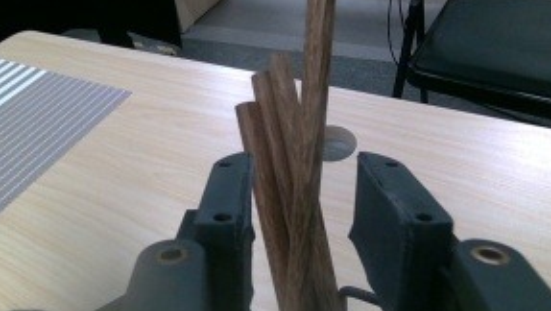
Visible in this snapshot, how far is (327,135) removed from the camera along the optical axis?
40.0cm

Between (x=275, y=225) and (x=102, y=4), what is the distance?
1.704 metres

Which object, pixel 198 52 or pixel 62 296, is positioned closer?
pixel 62 296

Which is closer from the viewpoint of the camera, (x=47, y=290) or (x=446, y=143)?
(x=47, y=290)

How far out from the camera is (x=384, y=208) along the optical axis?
86mm

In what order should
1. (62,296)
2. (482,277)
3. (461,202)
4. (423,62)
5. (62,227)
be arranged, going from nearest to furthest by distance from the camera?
(482,277), (62,296), (461,202), (62,227), (423,62)

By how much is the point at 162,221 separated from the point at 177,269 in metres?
0.296

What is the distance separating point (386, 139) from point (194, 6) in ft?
5.863

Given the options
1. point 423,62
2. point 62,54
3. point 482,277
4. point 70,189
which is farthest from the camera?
point 423,62

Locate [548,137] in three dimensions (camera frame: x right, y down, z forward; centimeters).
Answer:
(24.0, -1.6, 36.9)

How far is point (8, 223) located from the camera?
0.362 metres

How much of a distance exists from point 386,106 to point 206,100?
0.633 feet

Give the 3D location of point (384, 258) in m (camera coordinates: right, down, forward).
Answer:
(0.022, 0.021, 0.086)

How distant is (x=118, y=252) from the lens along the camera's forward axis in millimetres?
329

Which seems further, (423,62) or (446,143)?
(423,62)

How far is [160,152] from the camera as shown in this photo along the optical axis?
40.8 cm

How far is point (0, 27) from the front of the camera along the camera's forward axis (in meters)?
1.501

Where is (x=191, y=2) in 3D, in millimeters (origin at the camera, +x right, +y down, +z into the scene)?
(-394, -712, 1941)

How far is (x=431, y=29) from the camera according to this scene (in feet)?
3.128

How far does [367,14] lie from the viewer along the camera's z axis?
177.9 cm

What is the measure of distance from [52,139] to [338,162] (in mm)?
305

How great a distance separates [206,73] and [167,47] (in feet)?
4.023

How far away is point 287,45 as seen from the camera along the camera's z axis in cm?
177.9
